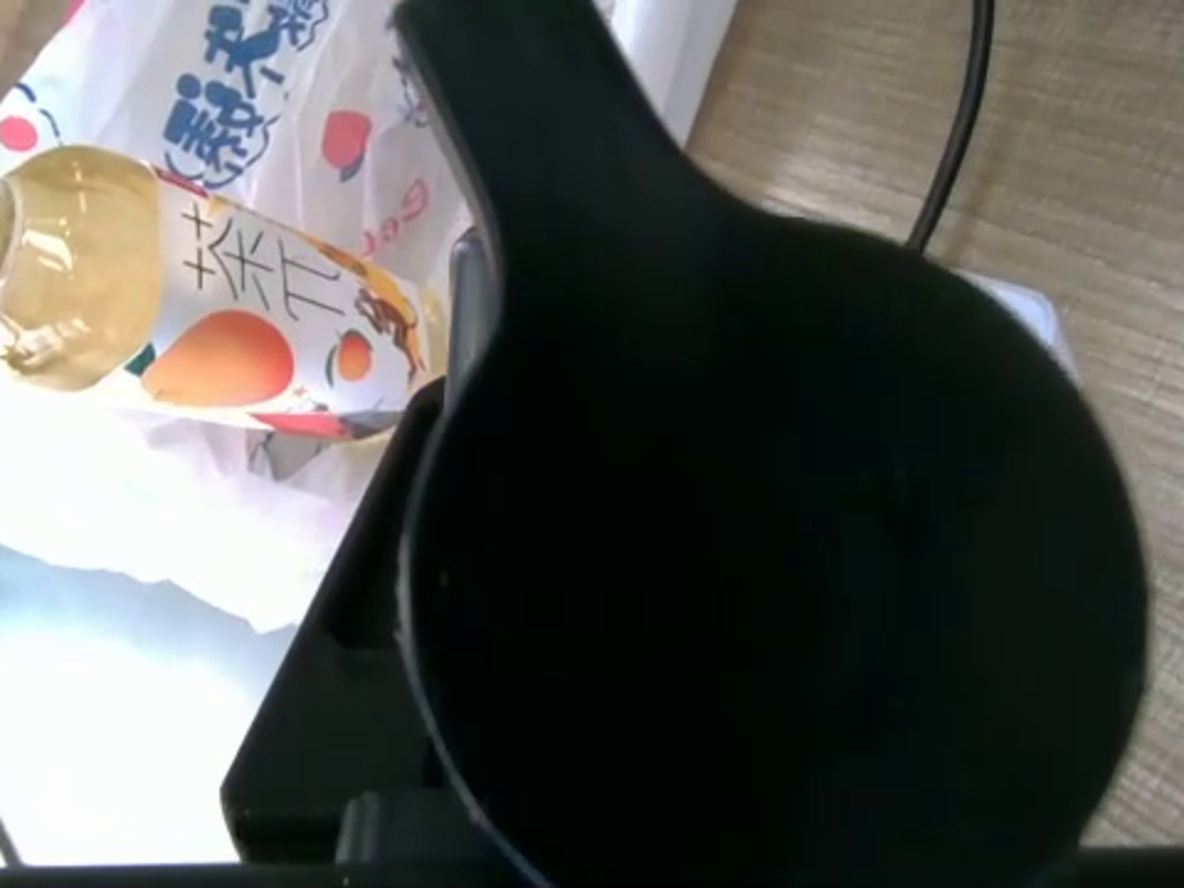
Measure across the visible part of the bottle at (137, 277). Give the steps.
Physical size ≈ 6.3 cm
Edges: (99, 392), (171, 177)
Size in the image = √((171 - 99)² + (392 - 177)²) = 227 px
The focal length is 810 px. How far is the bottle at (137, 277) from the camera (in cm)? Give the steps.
Distance from the camera = focal length · physical size / size in the image = 810 · 6.3 / 227 = 22.5 cm
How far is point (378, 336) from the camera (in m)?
0.284
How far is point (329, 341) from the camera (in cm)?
26.4
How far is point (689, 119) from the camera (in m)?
0.262
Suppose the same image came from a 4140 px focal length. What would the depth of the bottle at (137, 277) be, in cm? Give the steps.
Distance from the camera = focal length · physical size / size in the image = 4140 · 6.3 / 227 = 114.9 cm
